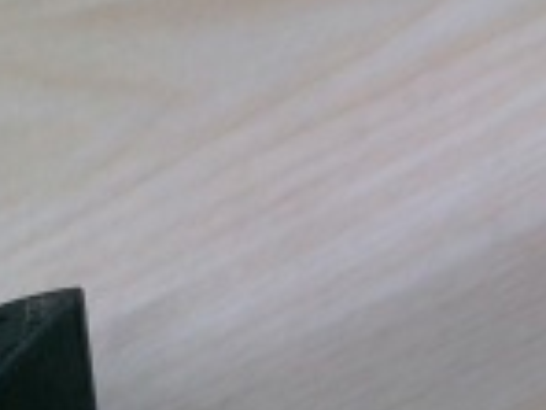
Pick the farther one: the point at (285, 79) or the point at (440, 334).
Answer:
As for the point at (285, 79) and the point at (440, 334), the farther away is the point at (285, 79).
Is the gap between the camera and the point at (533, 312) smaller than 240 mm? Write 1 for yes and 0 for no.
Answer:
1
How much distance separates the camera from the point at (488, 301) (mm)? No need to be exact.
Answer:
The camera is separated from the point at (488, 301) by 113 mm.
What depth would a depth sensor at the camera report for the point at (46, 249) (mm)? No need to be exact.
Answer:
The point at (46, 249) appears at a camera distance of 126 mm.
From the point at (533, 312), how far is the point at (488, 301) (mm)? No need to be exact.
Answer:
As the crow flies, the point at (533, 312) to the point at (488, 301) is 7 mm.
What's the depth of the point at (94, 256) in this frame (mm)? No need to be exact.
Answer:
The depth at the point at (94, 256) is 125 mm.
